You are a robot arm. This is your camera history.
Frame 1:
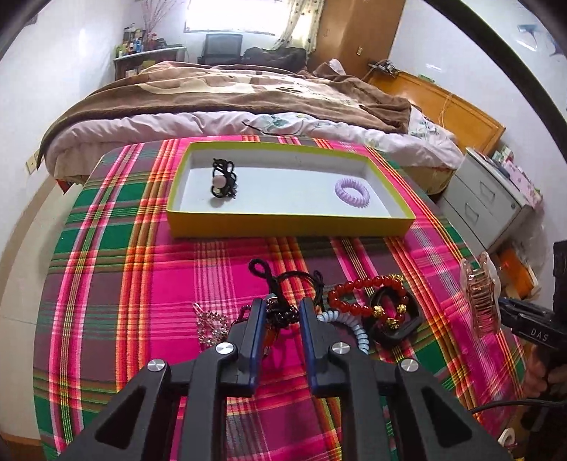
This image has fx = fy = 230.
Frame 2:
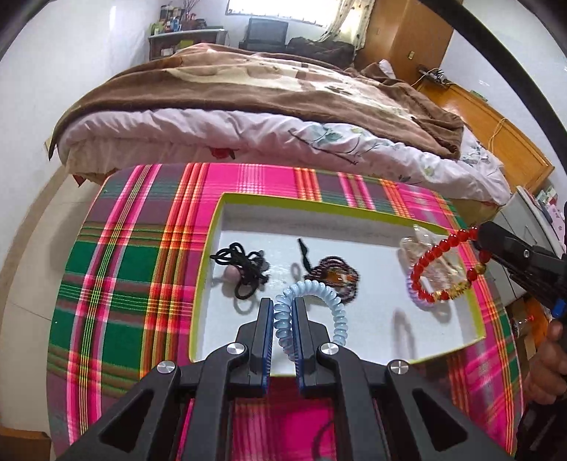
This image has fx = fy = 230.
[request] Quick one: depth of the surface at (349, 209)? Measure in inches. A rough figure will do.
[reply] 9 inches
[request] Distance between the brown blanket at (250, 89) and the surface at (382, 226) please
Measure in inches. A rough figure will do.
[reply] 25 inches
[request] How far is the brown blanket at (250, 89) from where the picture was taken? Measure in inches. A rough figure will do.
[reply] 25 inches
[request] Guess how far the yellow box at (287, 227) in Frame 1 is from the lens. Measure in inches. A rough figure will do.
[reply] 9 inches
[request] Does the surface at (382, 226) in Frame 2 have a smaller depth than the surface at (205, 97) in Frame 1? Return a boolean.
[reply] true
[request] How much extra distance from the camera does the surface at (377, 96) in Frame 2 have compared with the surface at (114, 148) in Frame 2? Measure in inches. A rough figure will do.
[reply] 27 inches
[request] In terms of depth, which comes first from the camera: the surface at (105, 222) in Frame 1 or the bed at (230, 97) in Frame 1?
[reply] the surface at (105, 222) in Frame 1
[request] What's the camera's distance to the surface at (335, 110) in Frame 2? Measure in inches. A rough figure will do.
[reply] 26 inches
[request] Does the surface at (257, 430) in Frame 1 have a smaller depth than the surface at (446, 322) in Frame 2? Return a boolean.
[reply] true
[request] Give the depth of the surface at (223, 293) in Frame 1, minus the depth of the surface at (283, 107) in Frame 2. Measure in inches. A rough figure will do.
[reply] -15 inches
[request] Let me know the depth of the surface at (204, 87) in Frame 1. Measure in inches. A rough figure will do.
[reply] 32 inches
